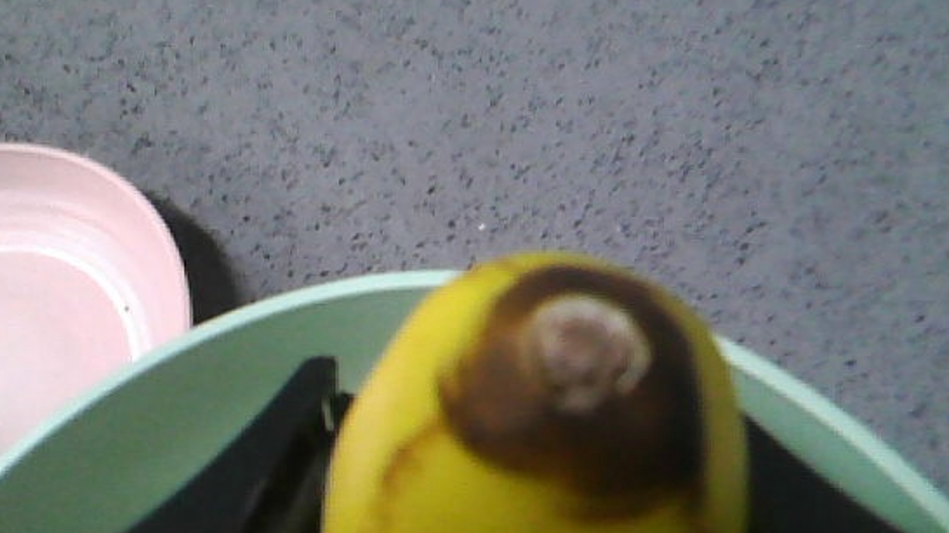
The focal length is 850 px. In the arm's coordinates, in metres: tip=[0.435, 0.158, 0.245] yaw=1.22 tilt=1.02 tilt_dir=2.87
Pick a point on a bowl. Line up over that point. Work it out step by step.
Bowl: pixel (120, 450)
Where the gripper would land: (498, 418)
Gap right in the picture ~ -0.078 m
Gap up in the picture ~ 0.015 m (as if seen from straight overhead; perspective puts the point's pixel below the landing spot)
Picture right, in the arm's axes = (cos(yaw), sin(yaw)) = (cos(1.22), sin(1.22)) = (0.344, 0.939)
Picture up, in the arm's axes = (-sin(yaw), cos(yaw)) = (-0.939, 0.344)
Move = gap right * picture right + gap up * picture up = -0.078 * (0.344, 0.939) + 0.015 * (-0.939, 0.344) = (-0.041, -0.068) m
New position = tip + move = (0.435, 0.158) + (-0.041, -0.068) = (0.394, 0.090) m
Length of the move = sqrt((-0.041)**2 + (-0.068)**2) = 0.079 m
Already lined up (within 0.02 m)? 0.079 >= 0.02, so no
